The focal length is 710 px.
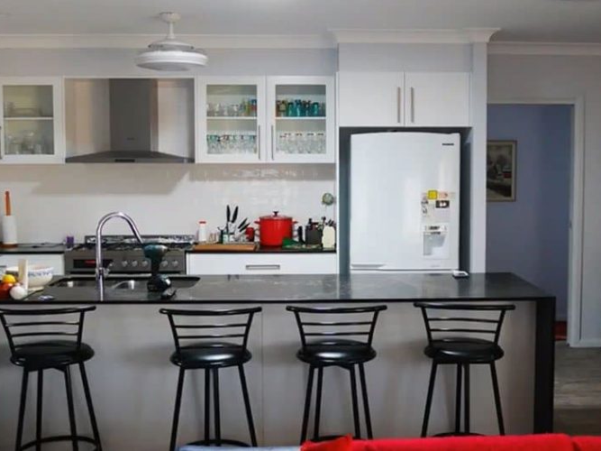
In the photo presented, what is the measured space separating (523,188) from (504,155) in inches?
14.0

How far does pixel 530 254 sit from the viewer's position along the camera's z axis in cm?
662

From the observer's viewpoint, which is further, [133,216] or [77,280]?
[133,216]

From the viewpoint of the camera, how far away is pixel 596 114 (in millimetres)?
5515

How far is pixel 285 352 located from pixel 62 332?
106 cm

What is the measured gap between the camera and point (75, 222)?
5520 mm

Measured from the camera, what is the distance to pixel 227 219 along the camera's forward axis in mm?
5477

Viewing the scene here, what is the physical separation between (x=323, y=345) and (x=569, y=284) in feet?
10.8

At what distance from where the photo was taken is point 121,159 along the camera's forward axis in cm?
507

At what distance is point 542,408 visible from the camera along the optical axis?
133 inches

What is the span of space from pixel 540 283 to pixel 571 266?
3.42ft

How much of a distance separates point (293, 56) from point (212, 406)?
2.74m

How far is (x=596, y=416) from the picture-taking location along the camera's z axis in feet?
13.4

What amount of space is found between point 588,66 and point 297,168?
2.40 meters

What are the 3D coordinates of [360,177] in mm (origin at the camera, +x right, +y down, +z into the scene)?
(410, -328, 4802)

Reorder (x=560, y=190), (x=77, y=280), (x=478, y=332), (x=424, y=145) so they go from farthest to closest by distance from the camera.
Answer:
(x=560, y=190), (x=424, y=145), (x=77, y=280), (x=478, y=332)

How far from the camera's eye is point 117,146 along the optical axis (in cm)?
515

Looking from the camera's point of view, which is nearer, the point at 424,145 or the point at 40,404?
the point at 40,404

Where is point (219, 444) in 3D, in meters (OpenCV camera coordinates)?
(-0.38, 1.02, 3.31)

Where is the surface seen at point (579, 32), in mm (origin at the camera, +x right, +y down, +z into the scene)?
(1939, -1342, 4897)

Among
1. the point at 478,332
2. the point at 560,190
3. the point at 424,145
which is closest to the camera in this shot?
the point at 478,332

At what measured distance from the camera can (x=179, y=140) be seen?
5.30m

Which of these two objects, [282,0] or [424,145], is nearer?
[282,0]
